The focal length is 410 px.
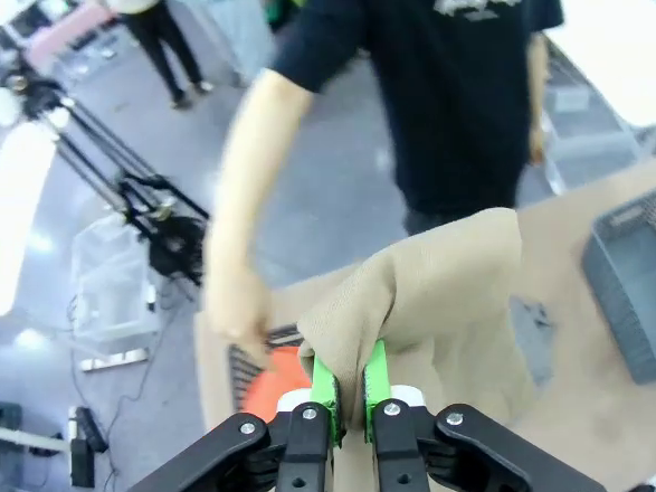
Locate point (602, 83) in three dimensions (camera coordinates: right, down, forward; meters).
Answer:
(0.732, -0.432, 0.846)

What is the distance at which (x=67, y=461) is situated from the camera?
1686mm

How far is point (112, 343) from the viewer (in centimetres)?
196.9

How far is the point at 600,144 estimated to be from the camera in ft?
5.204

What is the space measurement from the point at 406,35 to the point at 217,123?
2201 millimetres

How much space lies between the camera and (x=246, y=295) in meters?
0.479

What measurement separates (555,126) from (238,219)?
186.4 centimetres

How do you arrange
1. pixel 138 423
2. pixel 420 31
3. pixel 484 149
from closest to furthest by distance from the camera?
pixel 420 31, pixel 484 149, pixel 138 423

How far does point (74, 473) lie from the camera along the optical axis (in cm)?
158.1

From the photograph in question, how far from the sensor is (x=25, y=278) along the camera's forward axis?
2.466 m

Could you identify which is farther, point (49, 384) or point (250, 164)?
point (49, 384)

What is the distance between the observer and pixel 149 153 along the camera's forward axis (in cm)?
258.5

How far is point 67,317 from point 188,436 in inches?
47.54

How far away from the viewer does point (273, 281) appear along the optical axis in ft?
6.057

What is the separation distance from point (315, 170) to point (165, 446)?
1.555 metres

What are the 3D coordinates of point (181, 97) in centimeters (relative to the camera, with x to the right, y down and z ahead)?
(-106.9, -107.2, 269.5)

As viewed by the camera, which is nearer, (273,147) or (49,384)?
(273,147)

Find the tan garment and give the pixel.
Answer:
(448, 285)
